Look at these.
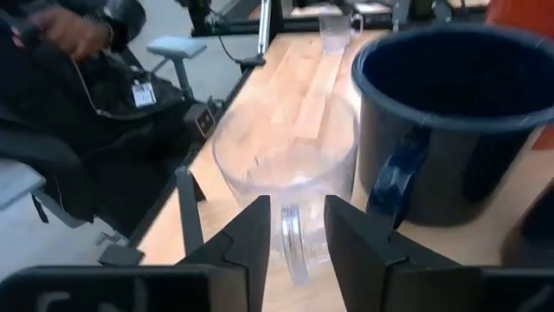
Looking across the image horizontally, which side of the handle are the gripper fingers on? Left
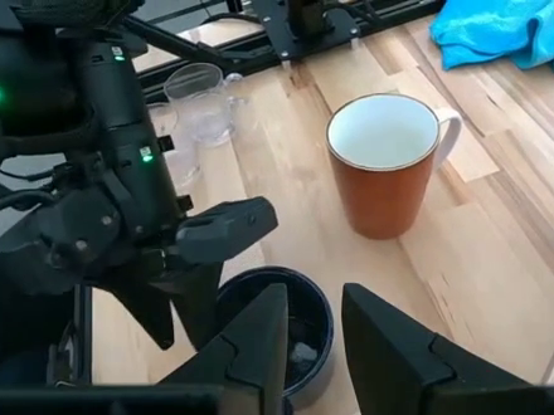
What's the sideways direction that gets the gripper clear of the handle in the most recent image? Left
